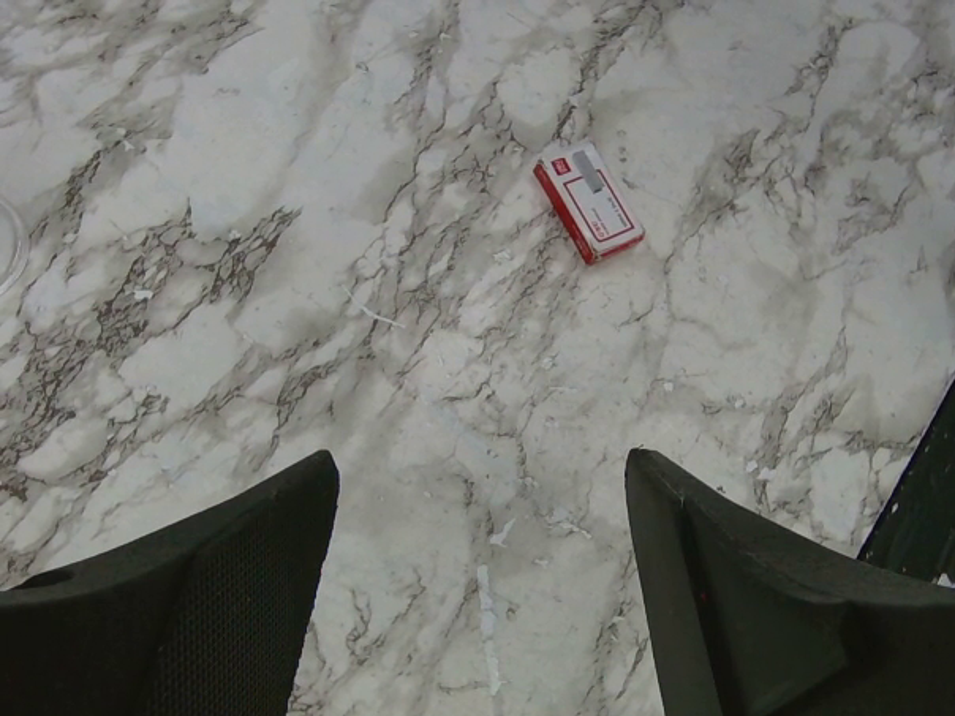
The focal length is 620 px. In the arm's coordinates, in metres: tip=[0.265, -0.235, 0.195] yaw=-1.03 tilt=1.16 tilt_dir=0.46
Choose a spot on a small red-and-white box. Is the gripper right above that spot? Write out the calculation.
Small red-and-white box: at (595, 214)
Going straight down, the gripper lands at: (431, 518)
Error right in the image ≈ 0.089 m
Error up in the image ≈ 0.173 m
Image right, in the arm's axes = (cos(yaw), sin(yaw)) = (cos(-1.03), sin(-1.03)) = (0.515, -0.857)
Image up, in the arm's axes = (-sin(yaw), cos(yaw)) = (0.857, 0.515)
Move = error right · image right + error up · image up = 0.089 · (0.515, -0.857) + 0.173 · (0.857, 0.515) = (0.194, 0.013) m
New position = tip + move = (0.265, -0.235) + (0.194, 0.013) = (0.459, -0.222) m
Length of the move = √(0.194² + 0.013²) = 0.194 m
Lined up (within 0.02 m)? 0.194 ≥ 0.02, so no
